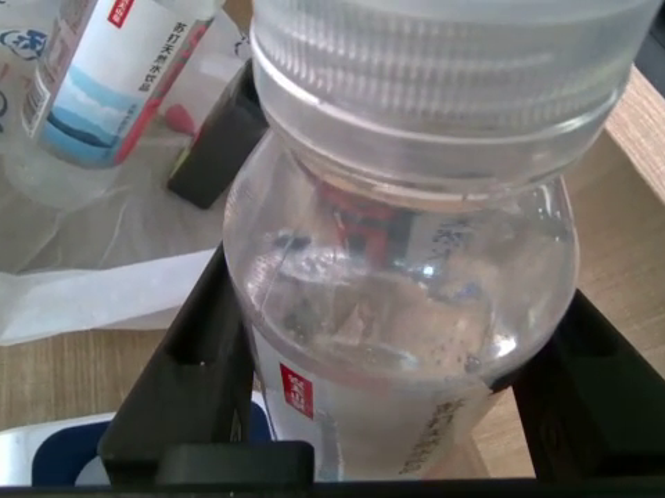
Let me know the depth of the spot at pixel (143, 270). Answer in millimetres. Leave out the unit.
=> 220
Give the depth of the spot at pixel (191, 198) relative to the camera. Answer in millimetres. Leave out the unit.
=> 328
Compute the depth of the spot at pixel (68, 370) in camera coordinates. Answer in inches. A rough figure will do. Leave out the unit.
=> 9
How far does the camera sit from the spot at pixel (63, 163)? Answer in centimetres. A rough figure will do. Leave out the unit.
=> 27
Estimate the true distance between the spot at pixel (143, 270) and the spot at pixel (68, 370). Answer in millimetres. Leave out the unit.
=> 64
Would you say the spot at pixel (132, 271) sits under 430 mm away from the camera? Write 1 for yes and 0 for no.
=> 1
